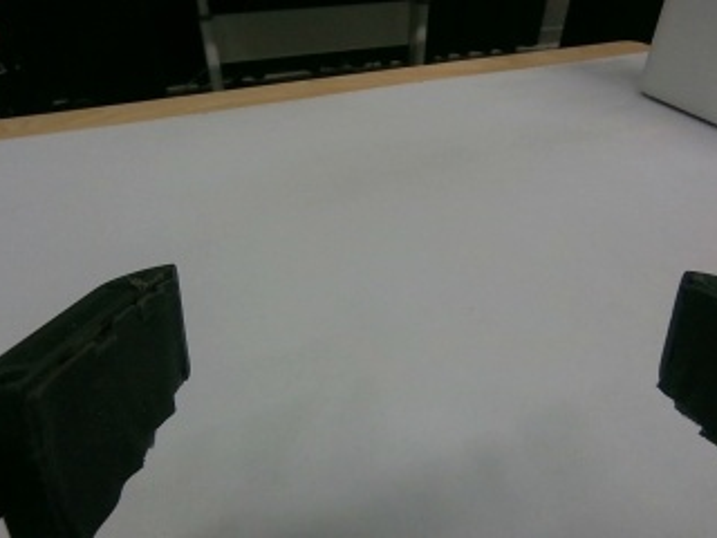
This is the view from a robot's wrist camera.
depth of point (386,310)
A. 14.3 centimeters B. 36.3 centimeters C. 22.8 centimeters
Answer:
C.
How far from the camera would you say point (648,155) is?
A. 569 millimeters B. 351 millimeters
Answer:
B.
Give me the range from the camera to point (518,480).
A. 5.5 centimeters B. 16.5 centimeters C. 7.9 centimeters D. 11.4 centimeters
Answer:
B.
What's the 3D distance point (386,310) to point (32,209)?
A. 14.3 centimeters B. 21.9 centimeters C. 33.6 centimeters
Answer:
B.
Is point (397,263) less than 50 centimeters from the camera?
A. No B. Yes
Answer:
B.
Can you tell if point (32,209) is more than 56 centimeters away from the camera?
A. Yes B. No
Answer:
B.
